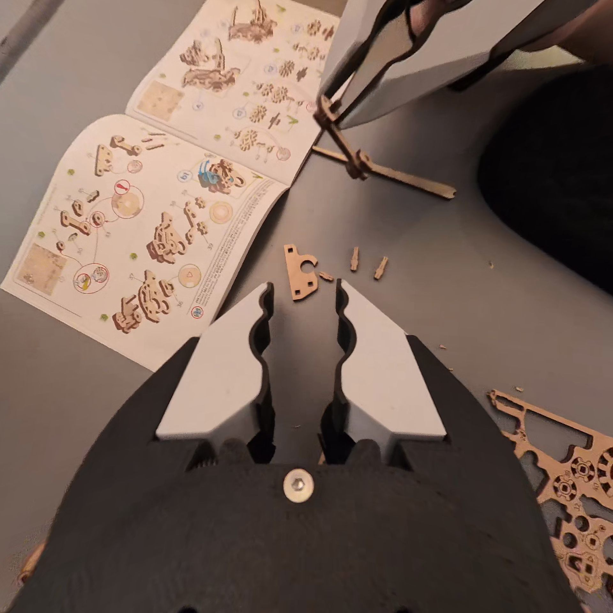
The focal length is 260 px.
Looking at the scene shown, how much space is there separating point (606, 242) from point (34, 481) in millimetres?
361

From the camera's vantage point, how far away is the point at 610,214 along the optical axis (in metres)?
0.153

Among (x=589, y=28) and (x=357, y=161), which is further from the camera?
(x=589, y=28)

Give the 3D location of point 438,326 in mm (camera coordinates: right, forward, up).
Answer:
(83, 163, -13)

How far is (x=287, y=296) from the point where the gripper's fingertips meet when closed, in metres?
0.021

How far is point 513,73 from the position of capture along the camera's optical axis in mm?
197

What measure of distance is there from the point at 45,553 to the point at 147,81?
0.274m

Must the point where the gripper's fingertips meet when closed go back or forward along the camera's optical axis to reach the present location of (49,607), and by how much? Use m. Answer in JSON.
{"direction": "back", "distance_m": 0.115}

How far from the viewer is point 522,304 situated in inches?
6.47

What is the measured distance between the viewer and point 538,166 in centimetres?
16.2

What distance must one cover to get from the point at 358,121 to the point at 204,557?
15.2 cm

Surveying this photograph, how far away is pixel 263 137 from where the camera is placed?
0.613 feet

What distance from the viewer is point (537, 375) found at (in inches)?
6.15

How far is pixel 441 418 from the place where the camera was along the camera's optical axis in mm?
66

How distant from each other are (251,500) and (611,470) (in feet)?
0.697

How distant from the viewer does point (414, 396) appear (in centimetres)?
7.2

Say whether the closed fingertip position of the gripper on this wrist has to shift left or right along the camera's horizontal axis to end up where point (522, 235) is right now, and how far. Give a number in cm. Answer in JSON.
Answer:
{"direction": "right", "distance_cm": 14.5}

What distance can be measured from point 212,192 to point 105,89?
140 mm

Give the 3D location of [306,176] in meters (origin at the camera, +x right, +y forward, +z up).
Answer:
(0.000, 0.184, 0.093)

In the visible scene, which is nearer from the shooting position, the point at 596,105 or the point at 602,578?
the point at 602,578

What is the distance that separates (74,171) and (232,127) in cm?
10.9

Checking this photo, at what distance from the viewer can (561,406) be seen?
0.501 ft

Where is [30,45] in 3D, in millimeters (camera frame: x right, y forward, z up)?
(-225, 210, 213)

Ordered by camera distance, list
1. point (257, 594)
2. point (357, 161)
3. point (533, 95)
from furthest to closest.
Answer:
1. point (533, 95)
2. point (357, 161)
3. point (257, 594)

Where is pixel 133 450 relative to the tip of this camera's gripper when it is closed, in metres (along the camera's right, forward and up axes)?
(-0.040, -0.093, -0.048)

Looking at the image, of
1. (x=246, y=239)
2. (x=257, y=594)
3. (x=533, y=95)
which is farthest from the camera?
(x=533, y=95)

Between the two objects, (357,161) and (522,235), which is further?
(522,235)
